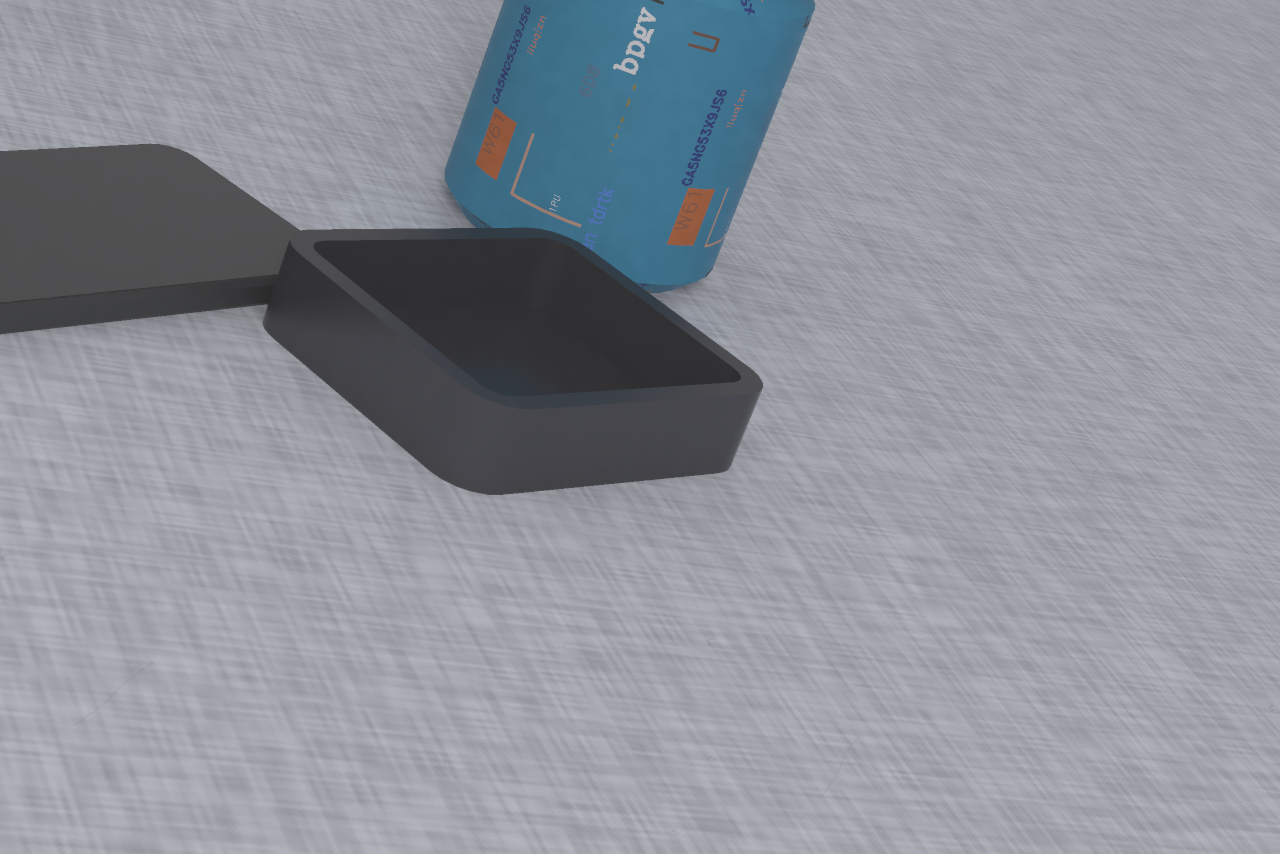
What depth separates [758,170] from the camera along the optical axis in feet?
3.219

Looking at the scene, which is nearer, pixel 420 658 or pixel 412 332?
pixel 420 658

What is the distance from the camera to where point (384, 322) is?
2.289 feet

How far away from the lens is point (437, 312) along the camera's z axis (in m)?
0.768

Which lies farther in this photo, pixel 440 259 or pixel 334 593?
pixel 440 259

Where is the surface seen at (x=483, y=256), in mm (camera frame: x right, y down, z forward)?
(-41, -44, 773)

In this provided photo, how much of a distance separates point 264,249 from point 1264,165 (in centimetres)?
59.4

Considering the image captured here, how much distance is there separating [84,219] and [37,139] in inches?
2.64

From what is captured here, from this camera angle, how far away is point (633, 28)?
79.8 centimetres

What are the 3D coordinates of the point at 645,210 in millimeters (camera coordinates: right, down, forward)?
(2, -60, 820)

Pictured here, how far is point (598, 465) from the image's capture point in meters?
0.711

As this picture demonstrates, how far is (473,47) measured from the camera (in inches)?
39.05

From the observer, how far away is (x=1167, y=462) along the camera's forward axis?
869mm

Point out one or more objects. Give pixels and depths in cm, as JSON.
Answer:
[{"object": "tray", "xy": [511, 344], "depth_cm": 76.7}]

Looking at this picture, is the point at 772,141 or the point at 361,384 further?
the point at 772,141

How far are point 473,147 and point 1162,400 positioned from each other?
23.4 cm

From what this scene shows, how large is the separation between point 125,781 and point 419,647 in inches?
3.76

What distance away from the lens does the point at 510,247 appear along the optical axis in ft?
2.554
